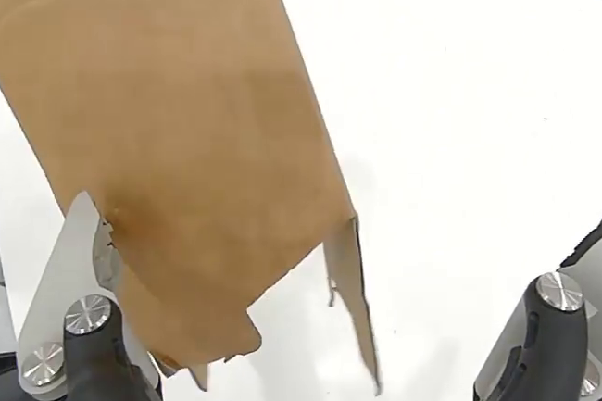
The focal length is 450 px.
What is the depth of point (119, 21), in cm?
11.6
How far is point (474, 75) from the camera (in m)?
0.41
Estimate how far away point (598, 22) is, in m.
0.44
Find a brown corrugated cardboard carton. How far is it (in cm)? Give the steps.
Pixel: (124, 8)
Endpoints: (15, 114), (287, 20)
Size in pixels = √((287 − 15)² + (114 − 20)²) = 288 px
True size ≈ 7.8 cm
Distance = focal length × true size / size in pixels = 450 × 7.8 / 288 = 12.2 cm
